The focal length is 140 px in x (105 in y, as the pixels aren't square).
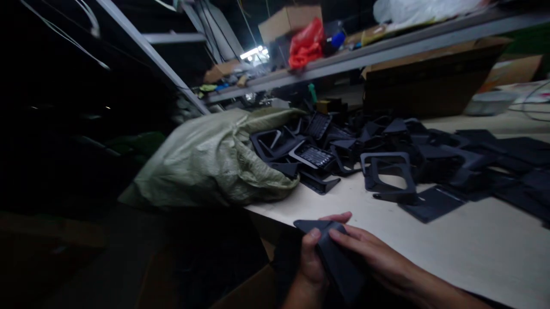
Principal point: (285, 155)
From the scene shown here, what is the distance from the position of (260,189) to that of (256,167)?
5.69 inches

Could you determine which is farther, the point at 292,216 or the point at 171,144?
the point at 171,144

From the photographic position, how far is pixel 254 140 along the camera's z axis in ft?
1.551

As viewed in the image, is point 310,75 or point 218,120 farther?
point 218,120

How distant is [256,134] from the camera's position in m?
0.471

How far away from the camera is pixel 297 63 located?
15.98 inches

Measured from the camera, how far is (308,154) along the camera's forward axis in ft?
1.700

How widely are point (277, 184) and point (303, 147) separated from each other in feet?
0.745

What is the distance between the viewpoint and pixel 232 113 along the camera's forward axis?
0.679m

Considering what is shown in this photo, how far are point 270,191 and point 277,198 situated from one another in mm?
43

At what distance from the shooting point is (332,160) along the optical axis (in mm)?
470

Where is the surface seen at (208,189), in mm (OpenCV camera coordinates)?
(-248, 145, 437)

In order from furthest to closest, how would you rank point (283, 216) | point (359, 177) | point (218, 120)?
1. point (218, 120)
2. point (359, 177)
3. point (283, 216)

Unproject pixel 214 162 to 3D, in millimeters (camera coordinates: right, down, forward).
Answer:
(-216, 31, 414)

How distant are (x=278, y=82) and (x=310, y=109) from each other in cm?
62.5

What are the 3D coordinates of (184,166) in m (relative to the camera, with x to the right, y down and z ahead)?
(-0.310, 0.047, 0.416)

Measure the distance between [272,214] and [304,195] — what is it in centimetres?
13.9

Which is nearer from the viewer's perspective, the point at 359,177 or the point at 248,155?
the point at 248,155

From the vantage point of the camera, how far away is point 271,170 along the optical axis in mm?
421

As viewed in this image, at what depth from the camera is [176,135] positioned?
0.520 metres

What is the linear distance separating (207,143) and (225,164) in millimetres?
101

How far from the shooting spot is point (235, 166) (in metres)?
0.448

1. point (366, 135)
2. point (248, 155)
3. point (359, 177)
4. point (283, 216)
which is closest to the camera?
point (248, 155)
